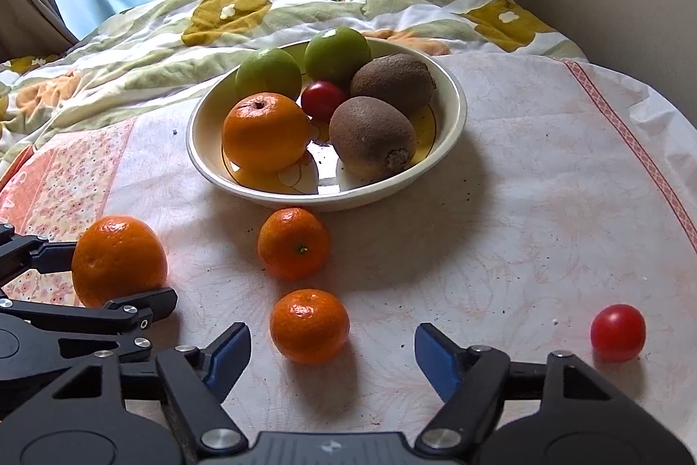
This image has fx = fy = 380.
Which side edge of the image does the loose cherry tomato at column 618, row 332 fail to be nearer to than the small mandarin at column 310, row 327, right or left? Answer: left
From the camera's angle, does the small mandarin at column 310, row 327 head right if it's pushed at the loose cherry tomato at column 618, row 332? Answer: yes
